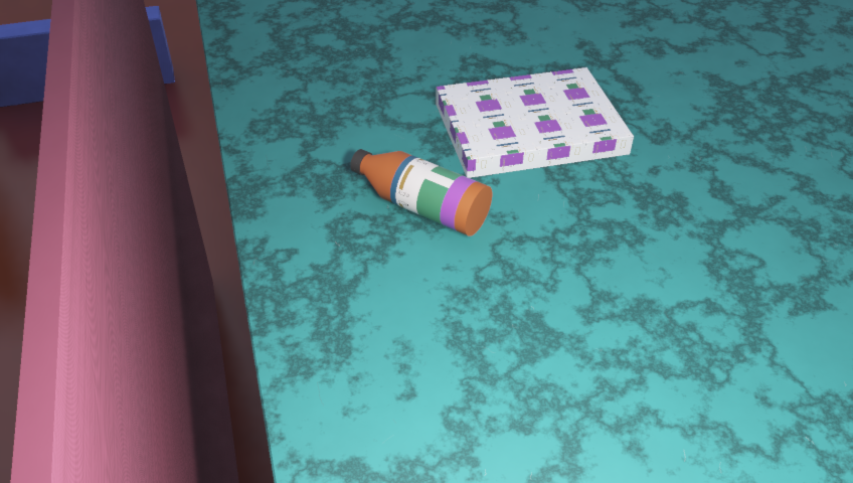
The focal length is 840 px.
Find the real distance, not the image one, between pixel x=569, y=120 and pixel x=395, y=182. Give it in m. 0.270m
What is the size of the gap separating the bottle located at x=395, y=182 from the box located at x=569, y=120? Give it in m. 0.046m
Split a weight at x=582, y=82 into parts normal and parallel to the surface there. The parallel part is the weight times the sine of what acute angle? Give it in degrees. 0°
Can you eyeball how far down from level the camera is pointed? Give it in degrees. 44°
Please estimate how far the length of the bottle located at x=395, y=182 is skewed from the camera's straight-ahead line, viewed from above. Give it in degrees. 58°
